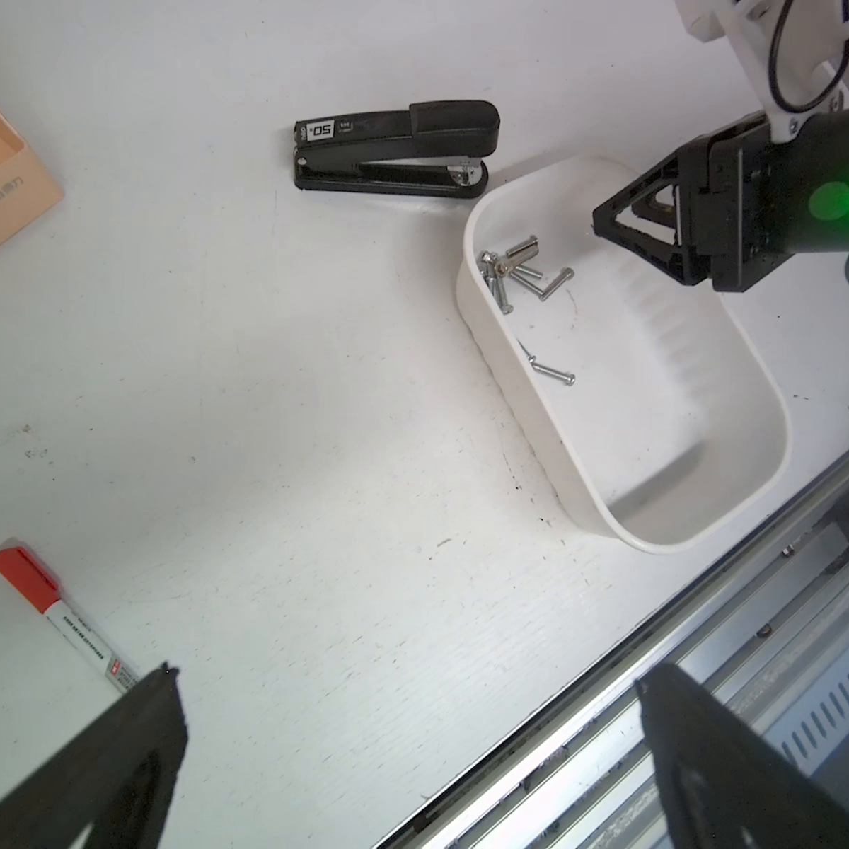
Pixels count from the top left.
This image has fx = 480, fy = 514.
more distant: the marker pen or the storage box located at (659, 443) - the storage box
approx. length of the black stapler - 145 millimeters
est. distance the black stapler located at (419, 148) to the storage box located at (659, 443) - 276 millimeters
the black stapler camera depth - 346 millimeters
